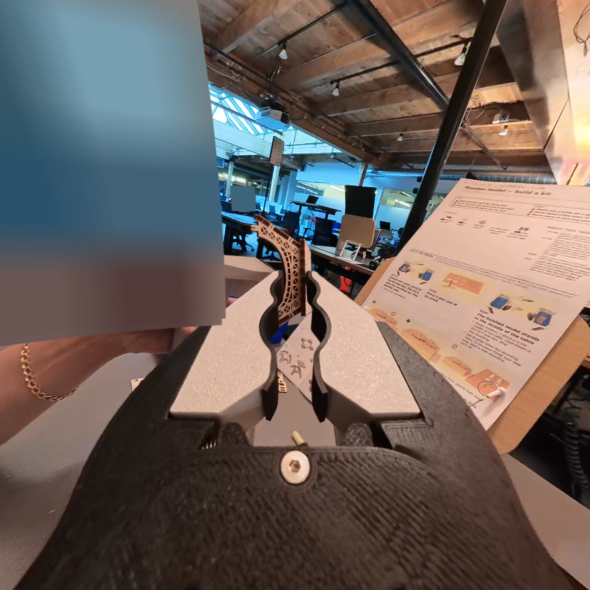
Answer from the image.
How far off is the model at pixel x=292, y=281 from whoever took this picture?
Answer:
around 0.144 metres
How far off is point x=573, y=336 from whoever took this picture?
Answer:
around 0.320 metres
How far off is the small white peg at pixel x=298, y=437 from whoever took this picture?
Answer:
around 0.385 metres
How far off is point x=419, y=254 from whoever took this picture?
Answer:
around 0.513 metres
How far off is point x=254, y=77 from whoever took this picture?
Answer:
around 4.904 metres
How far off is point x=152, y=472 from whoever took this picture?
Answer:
around 0.052 metres
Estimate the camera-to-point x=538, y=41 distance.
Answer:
around 2.144 metres
